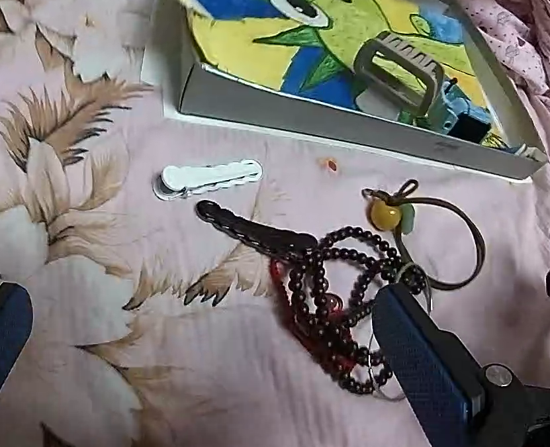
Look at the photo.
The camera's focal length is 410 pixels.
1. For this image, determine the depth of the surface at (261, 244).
Approx. 18.2 centimeters
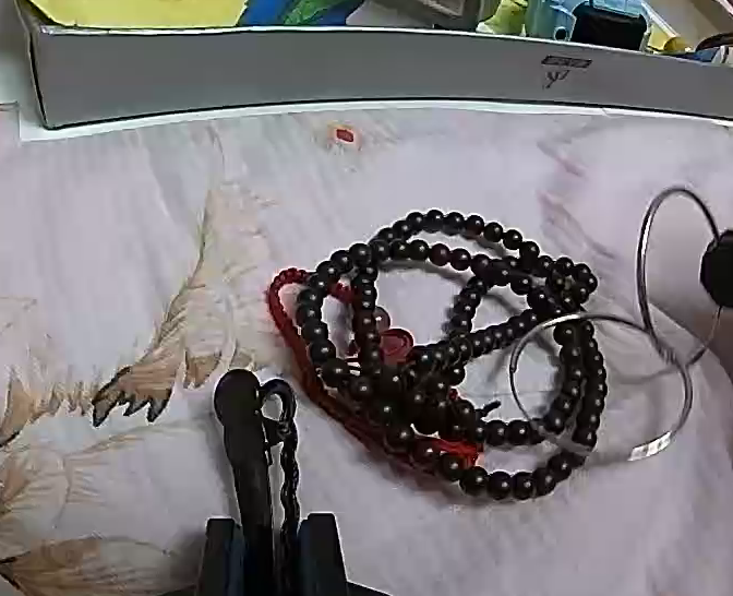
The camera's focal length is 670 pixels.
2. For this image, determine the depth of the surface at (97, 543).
Approx. 10.8 centimeters
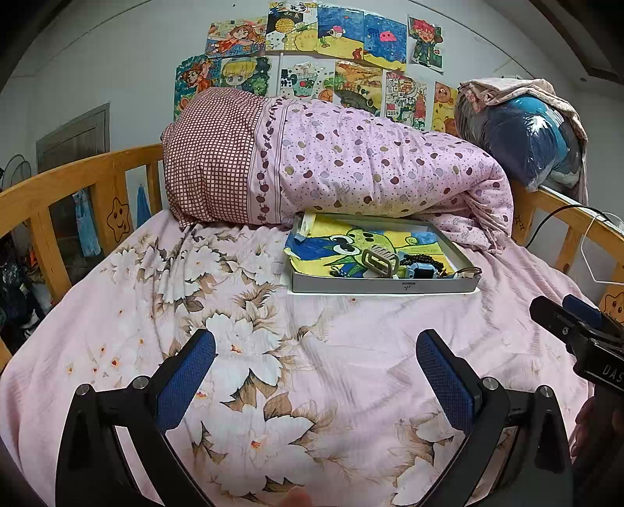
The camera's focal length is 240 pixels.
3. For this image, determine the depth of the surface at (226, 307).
Approx. 30.2 centimeters
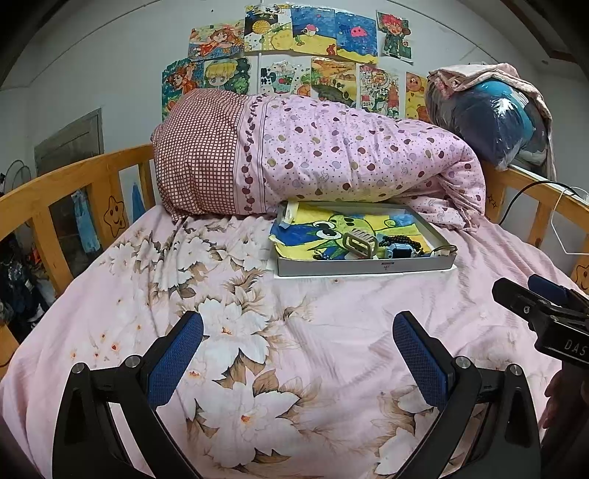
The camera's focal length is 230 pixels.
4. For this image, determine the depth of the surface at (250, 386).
Approx. 18.8 centimeters
